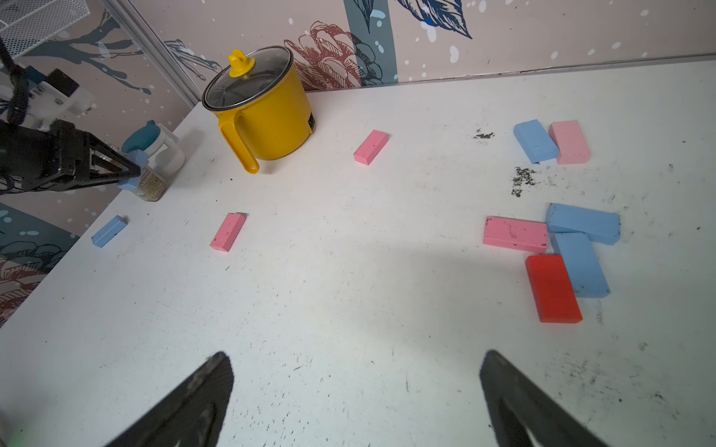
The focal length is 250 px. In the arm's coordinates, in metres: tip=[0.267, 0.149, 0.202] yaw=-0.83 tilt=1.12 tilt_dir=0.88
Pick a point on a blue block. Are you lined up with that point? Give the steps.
Blue block: pixel (570, 244)
Spot straight below the gripper: (412, 398)
Offset right in the picture ≈ 0.179 m
Offset up in the picture ≈ 0.121 m
Picture right, in the arm's axes = (cos(yaw), sin(yaw)) = (cos(-0.83), sin(-0.83)) = (0.675, -0.738)
Picture up, in the arm's axes = (-sin(yaw), cos(yaw)) = (0.738, 0.675)
Move = offset right × picture right + offset up × picture up = 0.179 × (0.675, -0.738) + 0.121 × (0.738, 0.675) = (0.210, -0.050) m
Target = tip + move = (0.267, 0.149) + (0.210, -0.050) = (0.477, 0.099) m
Length of the move = √(0.210² + (-0.050)²) = 0.216 m
Lined up (within 0.02 m)? 0.216 ≥ 0.02, so no
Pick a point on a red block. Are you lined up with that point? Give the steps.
Red block: pixel (555, 300)
Spot straight below the gripper: (412, 398)
Offset right in the picture ≈ 0.145 m
Offset up in the picture ≈ 0.071 m
Picture right, in the arm's axes = (cos(yaw), sin(yaw)) = (cos(-0.83), sin(-0.83)) = (0.675, -0.738)
Picture up, in the arm's axes = (-sin(yaw), cos(yaw)) = (0.738, 0.675)
Move = offset right × picture right + offset up × picture up = 0.145 × (0.675, -0.738) + 0.071 × (0.738, 0.675) = (0.150, -0.059) m
Target = tip + move = (0.267, 0.149) + (0.150, -0.059) = (0.417, 0.090) m
Length of the move = √(0.150² + (-0.059)²) = 0.161 m
Lined up (within 0.02 m)? 0.161 ≥ 0.02, so no
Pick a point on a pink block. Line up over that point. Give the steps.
Pink block: pixel (511, 233)
Spot straight below the gripper: (412, 398)
Offset right in the picture ≈ 0.129 m
Offset up in the picture ≈ 0.142 m
Picture right, in the arm's axes = (cos(yaw), sin(yaw)) = (cos(-0.83), sin(-0.83)) = (0.675, -0.738)
Picture up, in the arm's axes = (-sin(yaw), cos(yaw)) = (0.738, 0.675)
Move = offset right × picture right + offset up × picture up = 0.129 × (0.675, -0.738) + 0.142 × (0.738, 0.675) = (0.192, 0.001) m
Target = tip + move = (0.267, 0.149) + (0.192, 0.001) = (0.459, 0.150) m
Length of the move = √(0.192² + 0.001²) = 0.192 m
Lined up before moving (within 0.02 m)? 0.192 ≥ 0.02, so no
